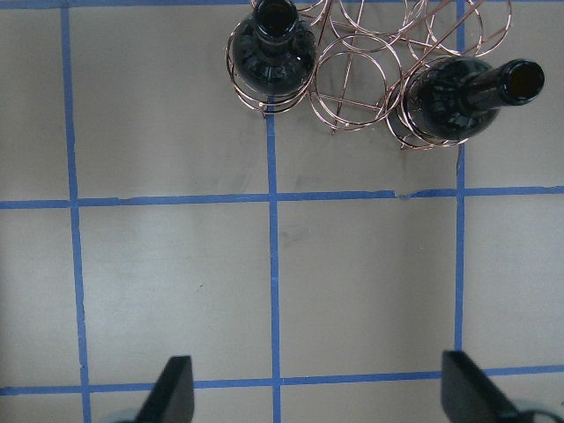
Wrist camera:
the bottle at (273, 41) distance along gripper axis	4.1 in
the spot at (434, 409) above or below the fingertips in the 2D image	below
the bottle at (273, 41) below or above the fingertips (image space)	above
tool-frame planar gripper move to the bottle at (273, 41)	left 0.7 in; up 6.1 in
